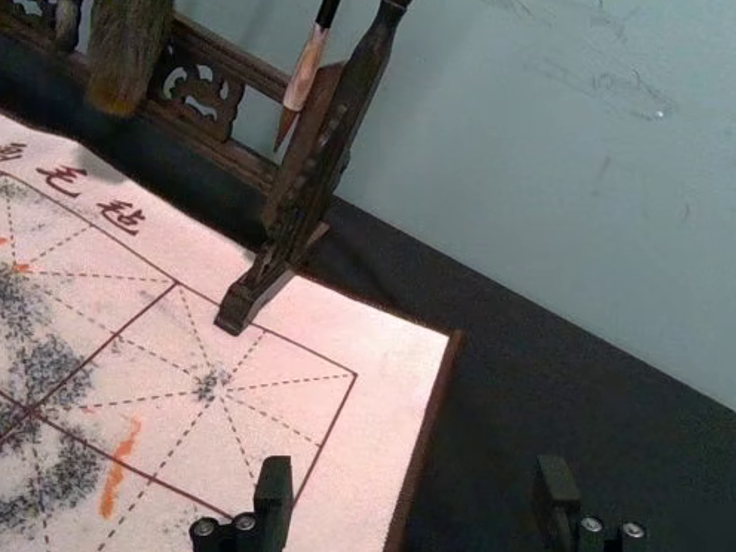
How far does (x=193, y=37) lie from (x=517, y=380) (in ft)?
0.817

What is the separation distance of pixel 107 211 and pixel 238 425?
14.1 centimetres

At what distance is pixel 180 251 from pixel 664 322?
32.9cm

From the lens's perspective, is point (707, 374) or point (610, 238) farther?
point (707, 374)

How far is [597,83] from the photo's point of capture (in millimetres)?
350

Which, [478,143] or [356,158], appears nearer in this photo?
[478,143]

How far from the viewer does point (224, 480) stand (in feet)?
0.727

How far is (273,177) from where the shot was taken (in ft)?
0.955

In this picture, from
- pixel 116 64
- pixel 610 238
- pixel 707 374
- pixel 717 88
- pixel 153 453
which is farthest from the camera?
pixel 707 374

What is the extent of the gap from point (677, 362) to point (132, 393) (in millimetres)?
373

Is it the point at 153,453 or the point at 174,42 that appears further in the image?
the point at 174,42

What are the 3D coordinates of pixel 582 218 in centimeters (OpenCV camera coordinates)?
(14.5, -3.8, 39.0)

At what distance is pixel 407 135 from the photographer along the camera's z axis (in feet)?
1.294

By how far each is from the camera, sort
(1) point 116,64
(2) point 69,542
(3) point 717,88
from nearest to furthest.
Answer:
(2) point 69,542
(1) point 116,64
(3) point 717,88

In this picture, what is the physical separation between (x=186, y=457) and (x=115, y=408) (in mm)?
34

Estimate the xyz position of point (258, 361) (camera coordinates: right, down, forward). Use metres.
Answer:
(-0.051, 0.040, 0.275)

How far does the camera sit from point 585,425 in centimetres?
33.4

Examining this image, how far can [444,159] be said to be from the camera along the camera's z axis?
0.396m

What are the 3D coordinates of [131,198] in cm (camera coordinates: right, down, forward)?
(-12.9, -4.2, 32.4)

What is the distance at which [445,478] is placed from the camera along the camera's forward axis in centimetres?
26.3

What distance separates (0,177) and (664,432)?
1.332ft

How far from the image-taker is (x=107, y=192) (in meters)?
0.317

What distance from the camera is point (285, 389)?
0.875ft
